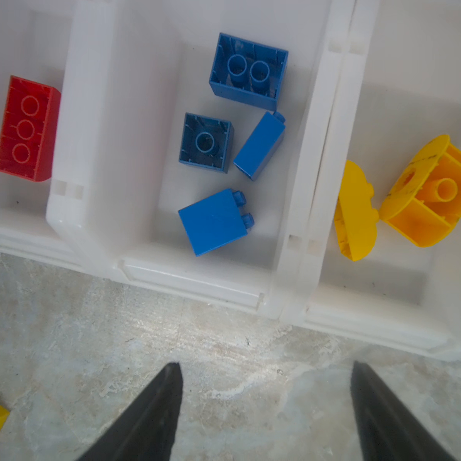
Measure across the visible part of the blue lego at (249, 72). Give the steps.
True size ≈ 4.8 cm
Opposite edges: (213, 62), (281, 81)
Size in the image = sqrt((281 - 213)^2 + (81 - 62)^2) = 71 px
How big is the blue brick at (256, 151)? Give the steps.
True size ≈ 4.3 cm
Opposite edges: (243, 172), (281, 114)
Size in the image = sqrt((281 - 243)^2 + (172 - 114)^2) = 69 px
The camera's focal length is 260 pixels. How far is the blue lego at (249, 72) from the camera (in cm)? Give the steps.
Depth = focal length * true size / size in the image = 260 * 4.8 / 71 = 17.6 cm
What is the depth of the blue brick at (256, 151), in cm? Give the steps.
Depth = focal length * true size / size in the image = 260 * 4.3 / 69 = 16.2 cm
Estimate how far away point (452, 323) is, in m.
0.168
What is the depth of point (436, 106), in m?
0.192
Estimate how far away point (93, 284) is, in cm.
21.7
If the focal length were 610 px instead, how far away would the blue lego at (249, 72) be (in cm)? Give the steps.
Depth = focal length * true size / size in the image = 610 * 4.8 / 71 = 41.2 cm
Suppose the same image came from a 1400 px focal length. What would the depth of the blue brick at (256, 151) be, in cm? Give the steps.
Depth = focal length * true size / size in the image = 1400 * 4.3 / 69 = 87.2 cm
